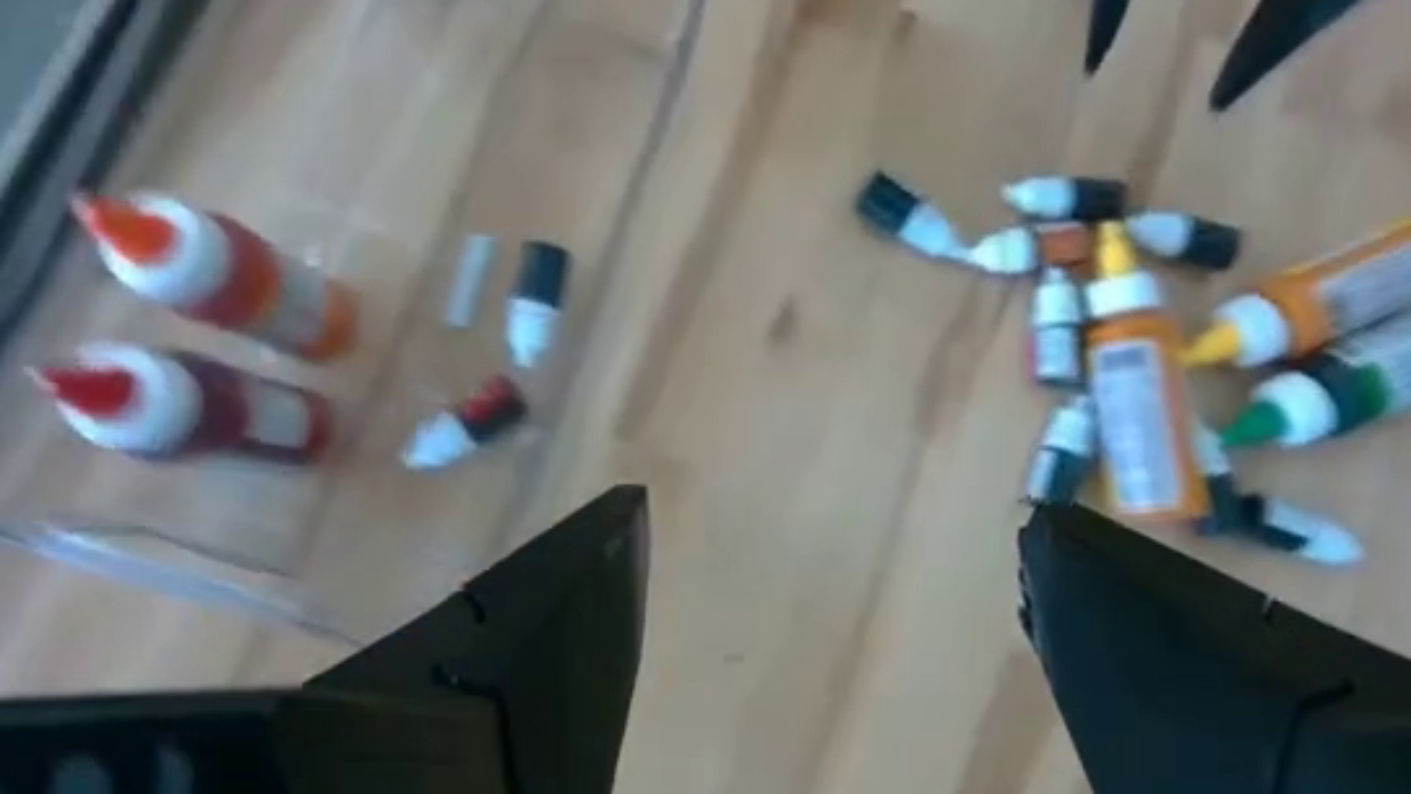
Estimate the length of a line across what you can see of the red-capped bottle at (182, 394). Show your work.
Physical size: about 3.2 cm
Edges: (174, 455), (188, 352)
Size in the image = sqrt((188 - 174)^2 + (455 - 352)^2) = 104 px
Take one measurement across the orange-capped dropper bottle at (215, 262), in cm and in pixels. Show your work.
Physical size: about 3.2 cm
Edges: (195, 318), (231, 221)
Size in the image = sqrt((231 - 195)^2 + (318 - 221)^2) = 103 px
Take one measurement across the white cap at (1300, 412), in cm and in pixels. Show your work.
Physical size: about 3.0 cm
Edges: (1279, 375), (1316, 438)
Size in the image = sqrt((1316 - 1279)^2 + (438 - 375)^2) = 73 px
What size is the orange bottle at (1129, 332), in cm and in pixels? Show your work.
Physical size: about 12.9 cm
Edges: (1111, 226), (1162, 518)
Size in the image = sqrt((1162 - 1111)^2 + (518 - 226)^2) = 296 px
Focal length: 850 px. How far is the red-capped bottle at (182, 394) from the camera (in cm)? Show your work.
Depth = focal length * physical size / size in the image = 850 * 3.2 / 104 = 26.2 cm
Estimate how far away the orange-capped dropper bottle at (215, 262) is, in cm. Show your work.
Depth = focal length * physical size / size in the image = 850 * 3.2 / 103 = 26.4 cm
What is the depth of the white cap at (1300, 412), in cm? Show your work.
Depth = focal length * physical size / size in the image = 850 * 3.0 / 73 = 34.9 cm
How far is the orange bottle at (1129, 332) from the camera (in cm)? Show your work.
Depth = focal length * physical size / size in the image = 850 * 12.9 / 296 = 37.0 cm
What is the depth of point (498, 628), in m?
0.067
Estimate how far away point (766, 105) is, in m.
0.396
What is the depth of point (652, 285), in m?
0.373
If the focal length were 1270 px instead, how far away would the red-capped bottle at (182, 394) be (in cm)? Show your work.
Depth = focal length * physical size / size in the image = 1270 * 3.2 / 104 = 39.1 cm
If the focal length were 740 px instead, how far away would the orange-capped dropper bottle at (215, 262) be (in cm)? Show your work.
Depth = focal length * physical size / size in the image = 740 * 3.2 / 103 = 23.0 cm
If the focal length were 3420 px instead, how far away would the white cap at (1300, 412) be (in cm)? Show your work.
Depth = focal length * physical size / size in the image = 3420 * 3.0 / 73 = 140.5 cm
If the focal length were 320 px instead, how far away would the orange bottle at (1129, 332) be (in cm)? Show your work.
Depth = focal length * physical size / size in the image = 320 * 12.9 / 296 = 13.9 cm
